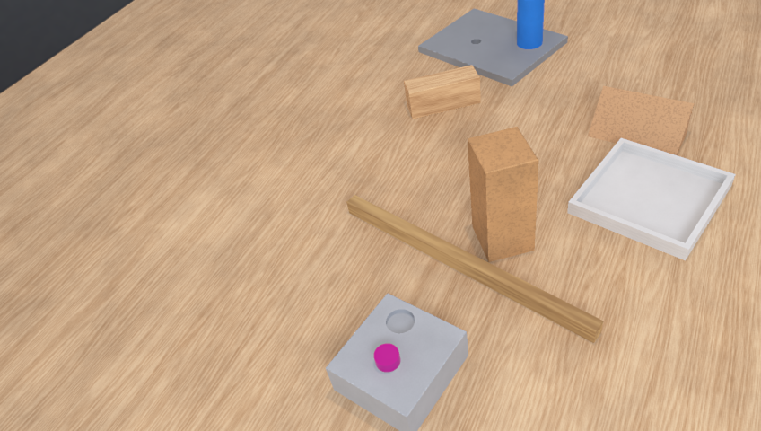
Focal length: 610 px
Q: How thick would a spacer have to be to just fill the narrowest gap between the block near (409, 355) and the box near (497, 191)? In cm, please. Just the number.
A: 8.7
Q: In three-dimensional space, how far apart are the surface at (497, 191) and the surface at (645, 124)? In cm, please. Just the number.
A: 22.1
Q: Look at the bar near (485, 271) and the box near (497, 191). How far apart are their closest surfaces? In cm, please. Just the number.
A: 1.0
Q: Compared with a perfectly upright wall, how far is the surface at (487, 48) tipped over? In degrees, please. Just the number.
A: 90
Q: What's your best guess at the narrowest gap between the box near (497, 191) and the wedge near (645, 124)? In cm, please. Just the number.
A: 13.4
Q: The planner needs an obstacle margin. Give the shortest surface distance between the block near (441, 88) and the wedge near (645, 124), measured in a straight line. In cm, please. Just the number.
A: 12.5
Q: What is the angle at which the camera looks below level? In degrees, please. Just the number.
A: 44
